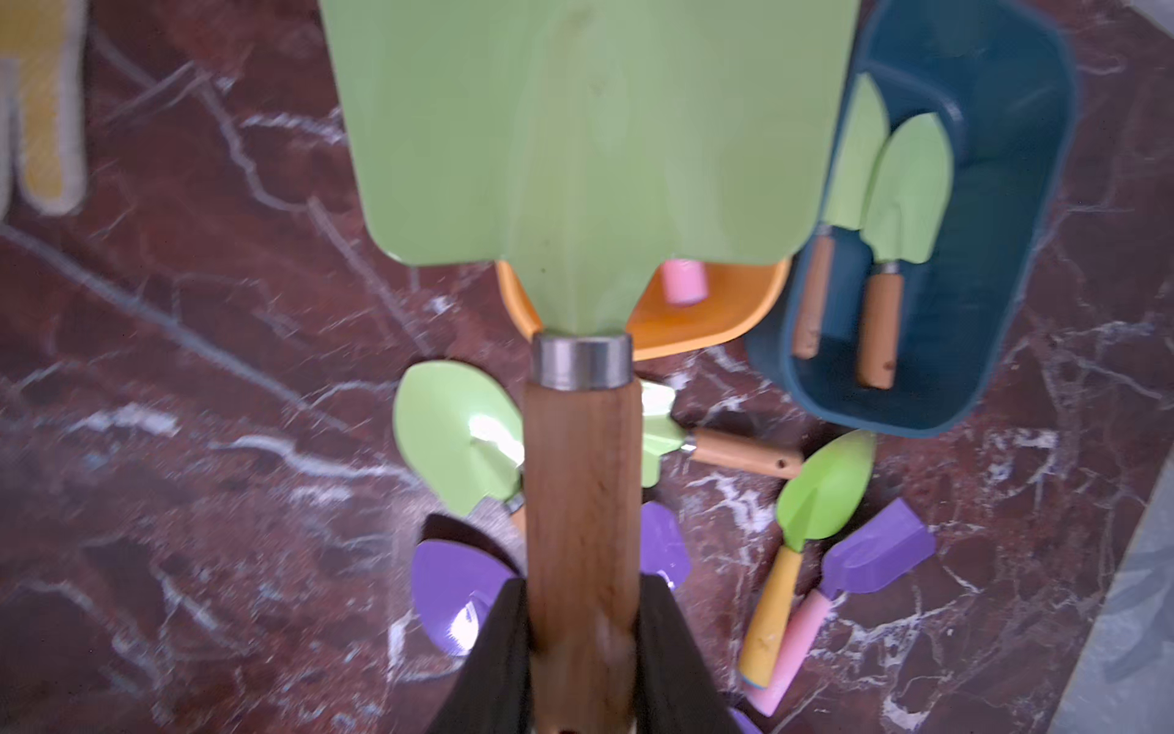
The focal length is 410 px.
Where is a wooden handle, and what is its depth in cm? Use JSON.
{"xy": [576, 548], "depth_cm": 6.6}
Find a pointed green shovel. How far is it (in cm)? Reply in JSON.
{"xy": [915, 169], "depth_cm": 30.6}
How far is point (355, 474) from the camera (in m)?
0.274
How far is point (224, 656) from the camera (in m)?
0.277
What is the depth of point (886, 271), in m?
0.310
